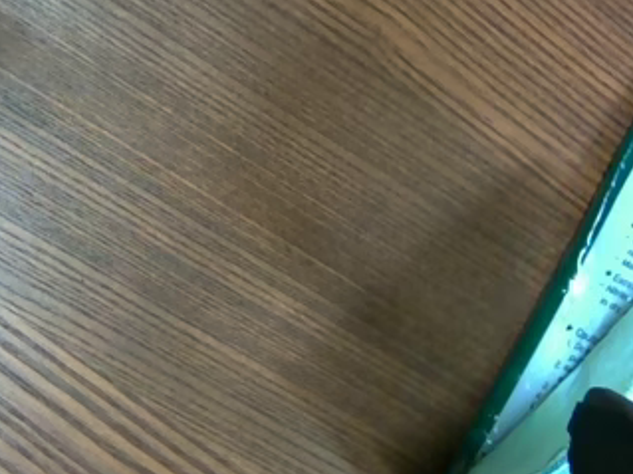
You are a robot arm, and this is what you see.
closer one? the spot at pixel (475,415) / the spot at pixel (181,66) the spot at pixel (181,66)
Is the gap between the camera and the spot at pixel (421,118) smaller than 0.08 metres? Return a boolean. false
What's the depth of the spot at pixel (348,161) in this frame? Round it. 0.18 metres
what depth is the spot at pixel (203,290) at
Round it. 0.18 metres
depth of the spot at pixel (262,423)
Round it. 0.19 metres
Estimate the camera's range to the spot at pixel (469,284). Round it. 0.20 metres
